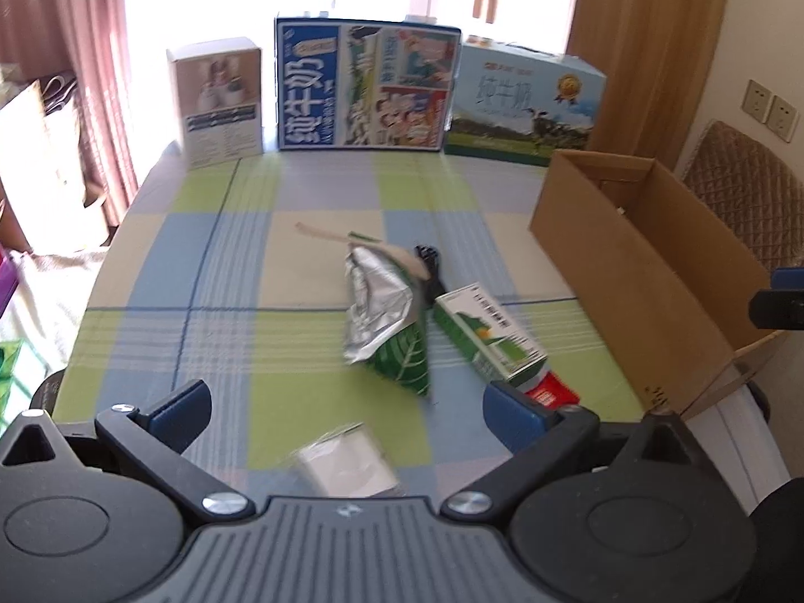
The small white box at (214,79) vs the green leaf-print foil bag at (385,339): smaller in real life is the green leaf-print foil bag.
The side of the image the small white box at (214,79) must move toward to reach the green leaf-print foil bag at (385,339) is the right.
Since the cardboard box at (522,104) won't move, the green leaf-print foil bag at (385,339) must go to the right in the image to meet it.
